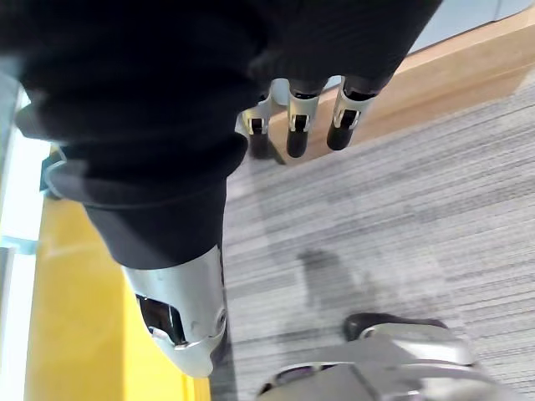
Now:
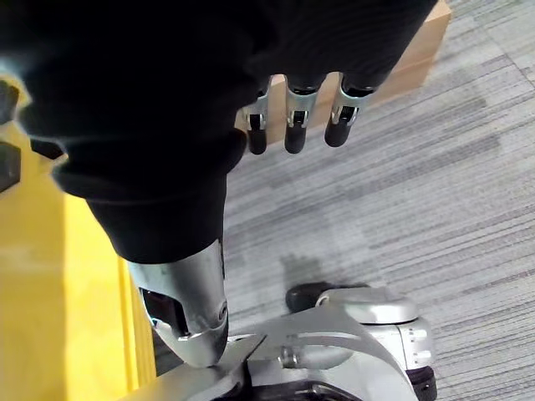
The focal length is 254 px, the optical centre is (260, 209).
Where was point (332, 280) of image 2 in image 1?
[398, 312]
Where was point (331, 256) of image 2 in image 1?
[398, 285]
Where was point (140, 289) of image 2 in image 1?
on the gripper
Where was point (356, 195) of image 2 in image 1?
[430, 217]
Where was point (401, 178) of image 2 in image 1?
[487, 201]
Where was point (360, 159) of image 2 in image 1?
[436, 175]
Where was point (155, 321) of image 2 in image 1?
on the gripper
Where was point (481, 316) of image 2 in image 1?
out of view
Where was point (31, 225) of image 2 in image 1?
[89, 231]
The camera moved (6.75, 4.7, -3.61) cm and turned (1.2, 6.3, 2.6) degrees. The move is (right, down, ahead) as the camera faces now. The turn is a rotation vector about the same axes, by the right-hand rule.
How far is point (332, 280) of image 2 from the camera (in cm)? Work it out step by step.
Same point in image 1: (398, 312)
Lens distortion: small
With the camera's turn undone = (398, 312) rotated by (-1.2, -6.3, -2.6) degrees = (369, 307)
Parallax in x = 369 - 332 = 37 px
Pixels from centre = 369 - 260 = 109 px
Depth = (focal length · move right - pixels from centre · move ahead) / parallax = (254 · 6.75 - 109 · (-3.61)) / 37 = (1714.5 - (-393.49)) / 37 = 2107.99 / 37 = 57.0 cm
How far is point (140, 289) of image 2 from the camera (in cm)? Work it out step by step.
Same point in image 1: it moves with the camera, so can't triangulate
Estimated depth ≈ 6.3 cm
